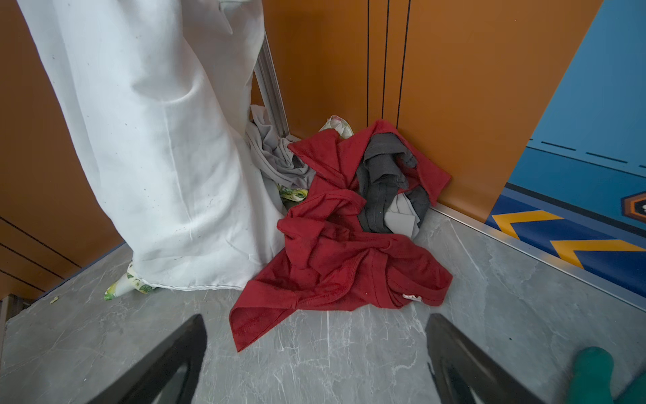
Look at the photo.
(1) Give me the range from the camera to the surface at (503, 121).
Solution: 329 millimeters
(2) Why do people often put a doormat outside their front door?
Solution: So that people can wipe dirt off their shoes before coming in.
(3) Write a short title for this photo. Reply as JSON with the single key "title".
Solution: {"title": "Crumpled Cloths in a Corner"}
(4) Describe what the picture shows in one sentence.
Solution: A red cloth and some grey ones lie in a heap on a grey floor beside a hanging white cloth, with orange panels behind and a blue and yellow pattern on the right.
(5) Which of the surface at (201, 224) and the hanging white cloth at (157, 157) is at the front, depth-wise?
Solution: the hanging white cloth at (157, 157)
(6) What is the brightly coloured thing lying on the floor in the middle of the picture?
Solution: A crumpled red cloth
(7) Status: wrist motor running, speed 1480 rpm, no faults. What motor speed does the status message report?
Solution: 1480 rpm
